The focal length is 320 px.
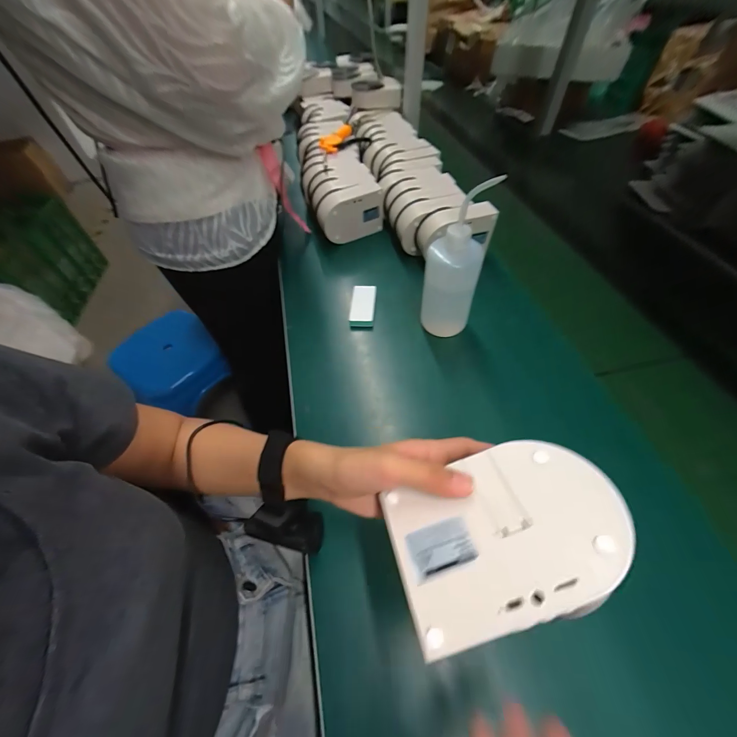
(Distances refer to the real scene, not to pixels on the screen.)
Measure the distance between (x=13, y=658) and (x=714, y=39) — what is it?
2024 mm

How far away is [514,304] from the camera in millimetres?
552

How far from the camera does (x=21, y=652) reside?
0.14 m

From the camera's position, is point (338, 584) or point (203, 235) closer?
point (338, 584)

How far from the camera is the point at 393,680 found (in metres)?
0.32

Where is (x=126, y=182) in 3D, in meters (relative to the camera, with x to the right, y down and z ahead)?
(-0.379, -0.293, 0.496)

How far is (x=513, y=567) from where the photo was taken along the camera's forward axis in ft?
0.59

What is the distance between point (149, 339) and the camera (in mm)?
923

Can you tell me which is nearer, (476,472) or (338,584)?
(476,472)

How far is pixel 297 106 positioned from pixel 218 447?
1198 mm

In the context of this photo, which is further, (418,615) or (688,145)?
(688,145)

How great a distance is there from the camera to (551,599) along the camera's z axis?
16.6 centimetres

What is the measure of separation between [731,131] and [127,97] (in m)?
1.03

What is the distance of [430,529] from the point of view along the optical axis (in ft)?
0.68

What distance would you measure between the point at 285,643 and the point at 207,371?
0.71m

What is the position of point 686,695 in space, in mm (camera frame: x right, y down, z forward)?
(277, 284, 275)

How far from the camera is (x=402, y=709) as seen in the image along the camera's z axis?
0.31m

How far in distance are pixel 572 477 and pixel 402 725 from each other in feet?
1.00

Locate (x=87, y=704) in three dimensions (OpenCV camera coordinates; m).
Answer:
(-0.141, 0.168, 0.158)

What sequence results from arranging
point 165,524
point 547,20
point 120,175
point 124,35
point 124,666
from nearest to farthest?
point 124,666 < point 165,524 < point 124,35 < point 120,175 < point 547,20

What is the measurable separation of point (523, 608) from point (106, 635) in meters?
0.23

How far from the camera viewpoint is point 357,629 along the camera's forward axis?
35.7 centimetres

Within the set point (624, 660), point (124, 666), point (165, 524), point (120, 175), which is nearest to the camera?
point (124, 666)
